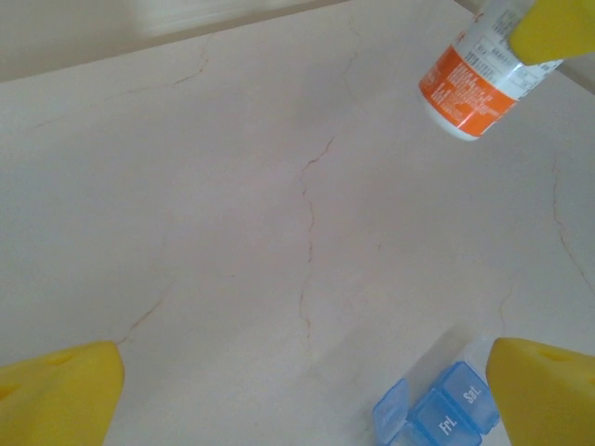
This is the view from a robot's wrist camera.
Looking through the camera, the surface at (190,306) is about 10 inches away.
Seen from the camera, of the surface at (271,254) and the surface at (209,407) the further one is the surface at (271,254).
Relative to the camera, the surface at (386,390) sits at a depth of 10 inches.
